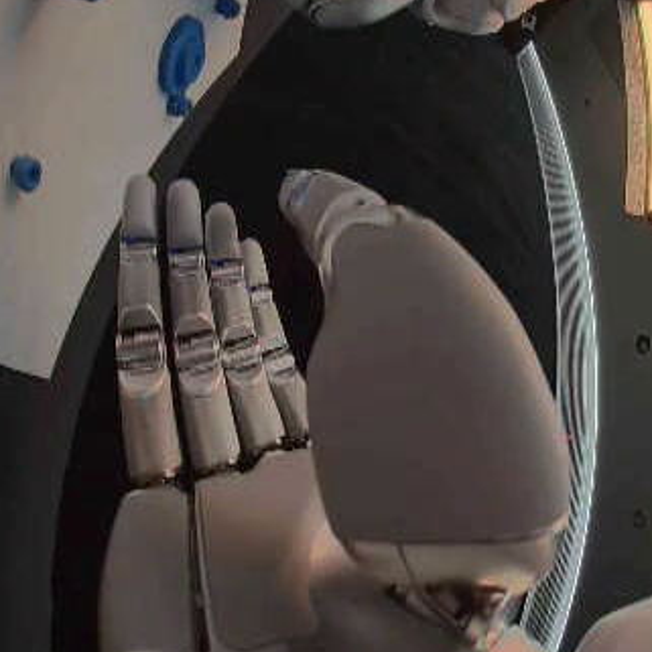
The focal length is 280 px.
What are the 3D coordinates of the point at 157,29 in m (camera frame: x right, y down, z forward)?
(-0.132, -0.176, 0.134)

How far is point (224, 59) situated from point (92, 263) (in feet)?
0.866

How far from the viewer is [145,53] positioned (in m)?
0.138

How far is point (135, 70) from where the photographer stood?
0.137 m

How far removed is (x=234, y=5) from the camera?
188 millimetres

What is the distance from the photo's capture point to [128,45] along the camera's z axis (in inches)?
4.61

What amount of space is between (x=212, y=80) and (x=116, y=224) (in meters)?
0.191

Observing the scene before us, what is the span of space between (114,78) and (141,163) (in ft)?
0.309

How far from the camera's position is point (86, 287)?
20.2 cm

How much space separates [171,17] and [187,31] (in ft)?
0.061

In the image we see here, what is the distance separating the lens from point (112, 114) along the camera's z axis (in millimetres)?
139

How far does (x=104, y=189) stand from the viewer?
0.170 meters

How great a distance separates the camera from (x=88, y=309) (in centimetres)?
21.6

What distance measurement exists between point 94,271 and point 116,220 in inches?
1.79

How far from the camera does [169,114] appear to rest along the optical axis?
21.8 cm

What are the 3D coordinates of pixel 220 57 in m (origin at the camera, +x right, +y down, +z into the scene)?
(-0.138, -0.268, 0.264)

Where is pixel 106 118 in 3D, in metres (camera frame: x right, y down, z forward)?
(-0.159, -0.112, 0.135)
